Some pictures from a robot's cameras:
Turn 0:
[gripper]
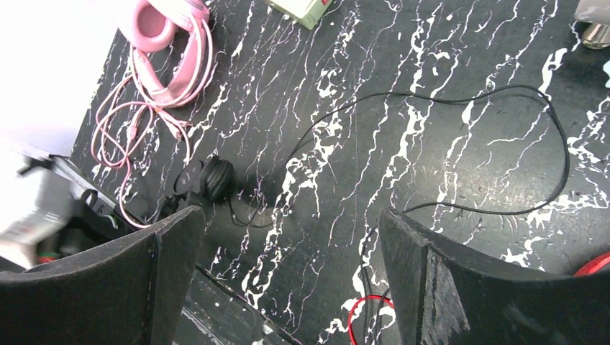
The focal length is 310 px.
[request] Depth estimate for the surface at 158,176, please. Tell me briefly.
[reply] Roughly 0.566 meters from the viewpoint.
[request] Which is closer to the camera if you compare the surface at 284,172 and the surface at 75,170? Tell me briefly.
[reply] Should be the surface at 284,172.
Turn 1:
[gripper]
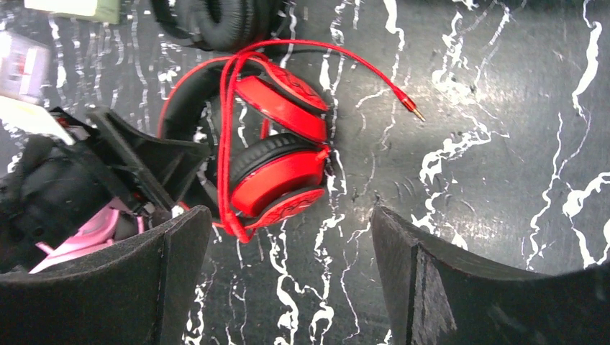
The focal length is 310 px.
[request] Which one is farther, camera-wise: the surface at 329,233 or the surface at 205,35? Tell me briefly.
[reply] The surface at 329,233 sits farther back.
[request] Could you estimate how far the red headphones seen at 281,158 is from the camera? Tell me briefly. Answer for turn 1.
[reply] It's about 0.240 meters away.
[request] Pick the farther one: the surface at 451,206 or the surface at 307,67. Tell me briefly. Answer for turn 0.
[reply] the surface at 307,67
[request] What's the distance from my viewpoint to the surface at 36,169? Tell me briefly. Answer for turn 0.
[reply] Roughly 0.222 meters from the viewpoint.
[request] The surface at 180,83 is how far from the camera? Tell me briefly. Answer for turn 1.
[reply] Somewhere near 0.315 meters.
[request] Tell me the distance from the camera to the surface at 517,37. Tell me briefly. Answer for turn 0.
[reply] It's roughly 0.334 meters from the lens.
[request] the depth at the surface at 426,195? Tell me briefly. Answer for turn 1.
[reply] Depth: 0.274 meters.
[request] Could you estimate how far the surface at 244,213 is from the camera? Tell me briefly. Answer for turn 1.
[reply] Roughly 0.267 meters.
